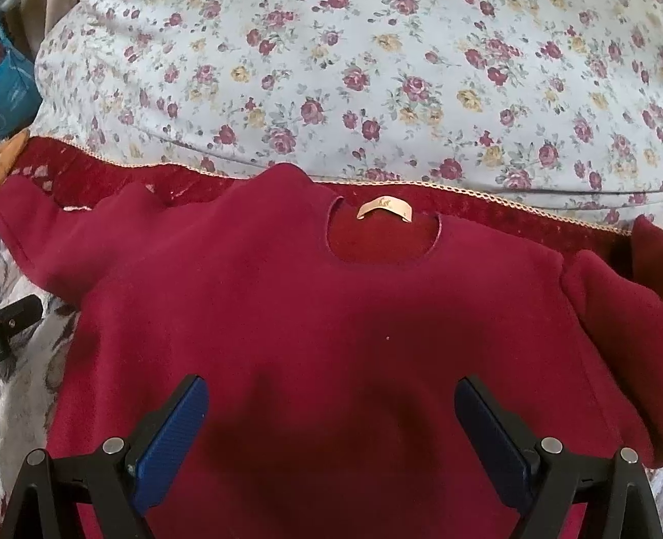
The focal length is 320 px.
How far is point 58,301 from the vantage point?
0.204 metres

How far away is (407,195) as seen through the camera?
0.303 metres

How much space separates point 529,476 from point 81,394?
213 mm

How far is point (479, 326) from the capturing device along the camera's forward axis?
6.81 inches

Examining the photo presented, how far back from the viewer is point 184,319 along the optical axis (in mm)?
172

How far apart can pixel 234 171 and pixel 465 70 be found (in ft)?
0.961

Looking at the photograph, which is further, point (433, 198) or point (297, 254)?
point (433, 198)

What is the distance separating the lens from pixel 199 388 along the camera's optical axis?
10.0 centimetres

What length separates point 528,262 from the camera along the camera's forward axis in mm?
211

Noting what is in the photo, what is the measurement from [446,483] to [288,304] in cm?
13.2

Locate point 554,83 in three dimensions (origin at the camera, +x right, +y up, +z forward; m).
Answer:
(0.247, 0.213, 0.238)

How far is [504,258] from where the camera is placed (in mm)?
218

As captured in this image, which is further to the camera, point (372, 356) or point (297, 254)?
point (297, 254)

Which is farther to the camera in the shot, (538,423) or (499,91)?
(499,91)

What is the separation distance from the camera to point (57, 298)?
206mm

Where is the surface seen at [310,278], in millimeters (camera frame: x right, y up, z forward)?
(-13, -6, 205)

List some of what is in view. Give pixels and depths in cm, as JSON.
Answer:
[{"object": "large floral duvet", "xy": [401, 57], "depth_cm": 27.0}, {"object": "small dark red sweater", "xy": [324, 328], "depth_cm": 17.6}]
